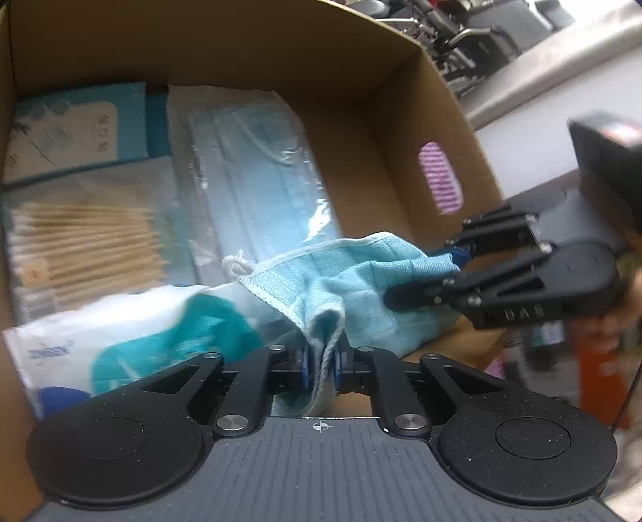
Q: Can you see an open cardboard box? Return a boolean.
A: True
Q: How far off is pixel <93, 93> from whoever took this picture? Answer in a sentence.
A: The camera is separated from pixel <93, 93> by 5.2 in.
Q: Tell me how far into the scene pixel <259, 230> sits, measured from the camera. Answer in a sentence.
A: The range from the camera to pixel <259, 230> is 7.3 in.
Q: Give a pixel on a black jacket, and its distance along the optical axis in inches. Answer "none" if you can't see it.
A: none
